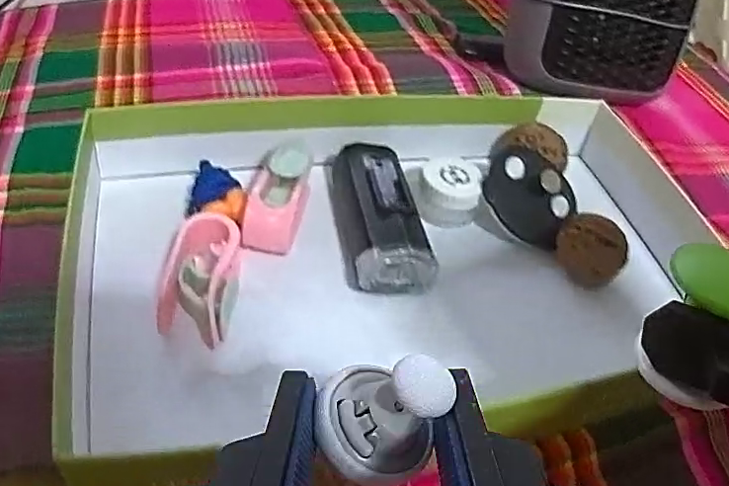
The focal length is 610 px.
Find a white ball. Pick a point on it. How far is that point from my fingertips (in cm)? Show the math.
Where the fingertips would meet: at (372, 392), depth ≈ 13.1 cm
White ball: at (425, 386), depth ≈ 10.2 cm
Ahead = object depth - fingertip depth = 10.2 - 13.1 = -2.9 cm
Right of the fingertips ≈ 0.9 cm
Down from the fingertips ≈ -0.8 cm
Straight-line distance = √(ahead² + right² + down²) = √((-2.9)² + 0.9² + (-0.8)²) = 3.1 cm
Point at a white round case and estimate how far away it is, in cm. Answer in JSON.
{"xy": [450, 196], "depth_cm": 23.9}
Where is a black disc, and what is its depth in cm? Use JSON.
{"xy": [527, 196], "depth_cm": 24.6}
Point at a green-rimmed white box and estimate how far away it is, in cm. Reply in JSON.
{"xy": [75, 255], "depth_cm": 17.8}
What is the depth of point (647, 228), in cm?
26.2
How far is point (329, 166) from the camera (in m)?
0.264
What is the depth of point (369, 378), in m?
0.115
